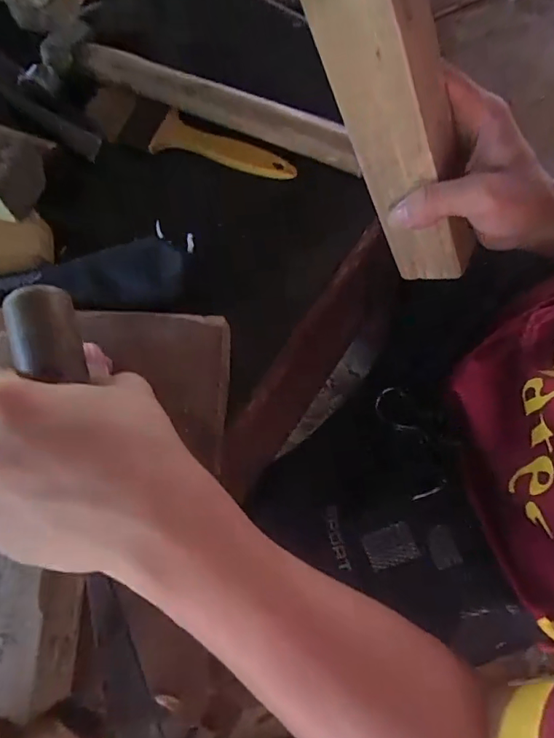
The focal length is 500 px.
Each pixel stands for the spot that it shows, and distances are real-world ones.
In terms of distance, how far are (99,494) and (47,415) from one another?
4.1 centimetres

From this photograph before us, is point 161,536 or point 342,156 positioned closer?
point 161,536

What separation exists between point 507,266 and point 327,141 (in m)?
0.161

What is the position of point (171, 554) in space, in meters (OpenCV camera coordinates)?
(-0.041, 0.072, 0.195)

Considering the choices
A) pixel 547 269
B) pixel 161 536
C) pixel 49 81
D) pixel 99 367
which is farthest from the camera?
pixel 49 81

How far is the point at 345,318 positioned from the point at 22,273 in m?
0.239

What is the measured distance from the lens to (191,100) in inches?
15.33

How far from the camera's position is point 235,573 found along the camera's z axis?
0.201 meters

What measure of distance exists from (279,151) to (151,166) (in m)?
0.101

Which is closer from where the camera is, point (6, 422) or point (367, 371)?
point (6, 422)

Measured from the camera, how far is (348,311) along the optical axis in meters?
0.386

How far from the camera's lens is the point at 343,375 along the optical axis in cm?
39.8

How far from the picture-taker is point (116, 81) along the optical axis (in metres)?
0.392

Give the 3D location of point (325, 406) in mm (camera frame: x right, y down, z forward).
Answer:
(40, 31, 410)

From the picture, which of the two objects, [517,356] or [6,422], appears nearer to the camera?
[6,422]

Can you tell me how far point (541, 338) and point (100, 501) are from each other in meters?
0.324

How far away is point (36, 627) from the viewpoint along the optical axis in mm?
240

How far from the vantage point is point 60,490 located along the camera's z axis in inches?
7.78

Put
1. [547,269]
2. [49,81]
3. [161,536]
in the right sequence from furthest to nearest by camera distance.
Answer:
[49,81] → [547,269] → [161,536]

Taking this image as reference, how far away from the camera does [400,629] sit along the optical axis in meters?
0.240

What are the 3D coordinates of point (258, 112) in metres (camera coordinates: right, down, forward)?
(-0.014, -0.196, 0.383)

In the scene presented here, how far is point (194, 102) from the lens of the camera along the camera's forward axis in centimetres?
38.9

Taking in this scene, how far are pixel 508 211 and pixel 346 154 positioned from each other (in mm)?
144
